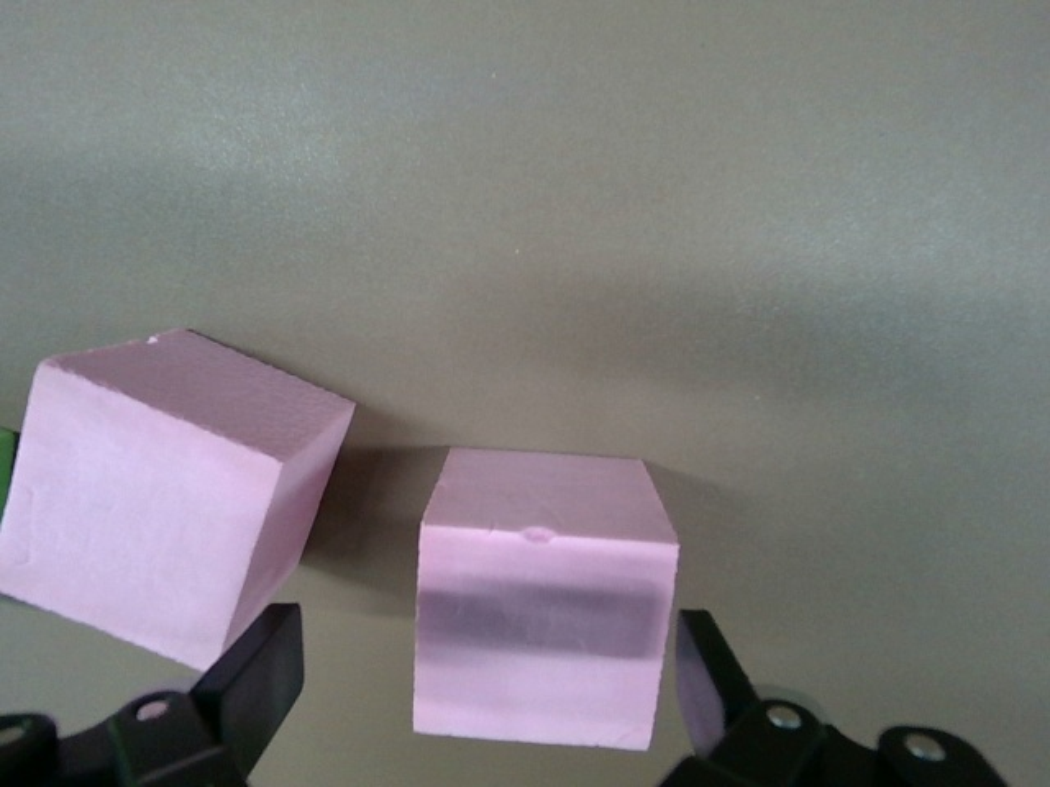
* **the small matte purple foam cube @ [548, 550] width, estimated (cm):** 6.1
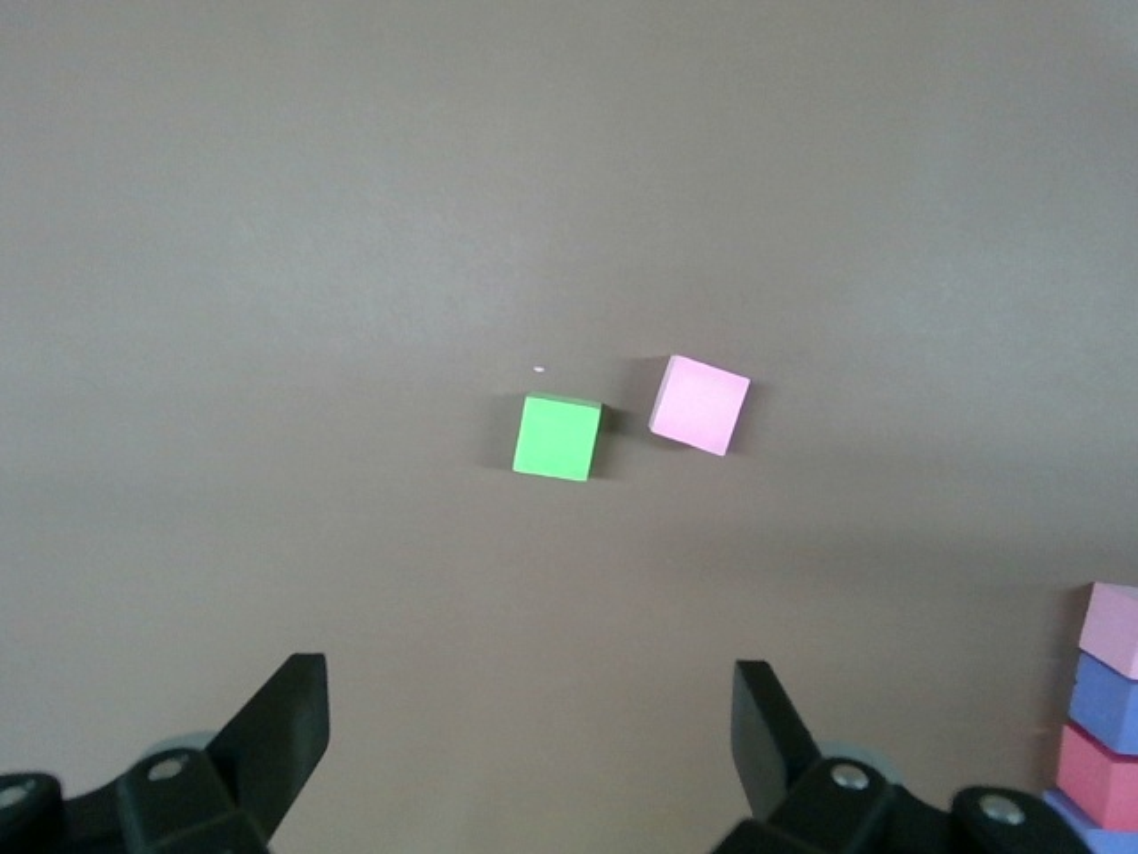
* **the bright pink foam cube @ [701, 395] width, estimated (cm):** 6.4
